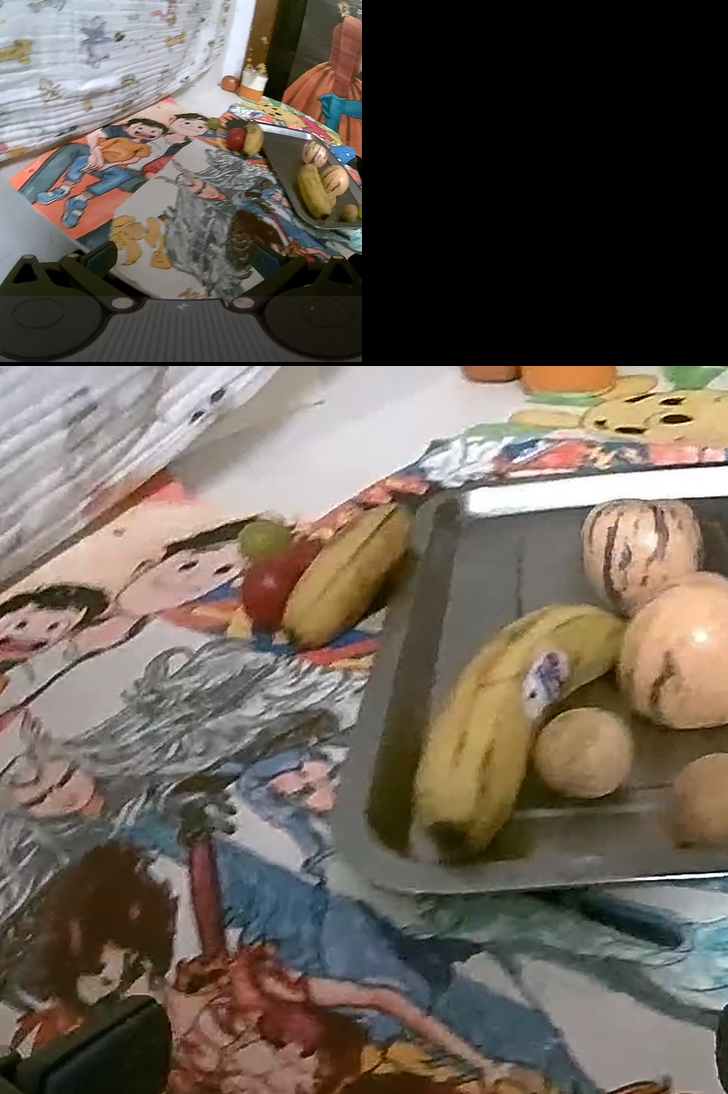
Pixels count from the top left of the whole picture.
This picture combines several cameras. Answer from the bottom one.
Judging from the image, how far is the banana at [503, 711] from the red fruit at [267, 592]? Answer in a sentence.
They're about 15.5 cm apart.

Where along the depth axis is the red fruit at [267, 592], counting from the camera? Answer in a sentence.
It's 36.6 cm away.

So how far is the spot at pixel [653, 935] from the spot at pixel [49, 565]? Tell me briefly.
About 41.1 cm, straight-line.

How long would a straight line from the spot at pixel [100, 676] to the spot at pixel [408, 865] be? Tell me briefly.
Straight line: 19.7 cm.

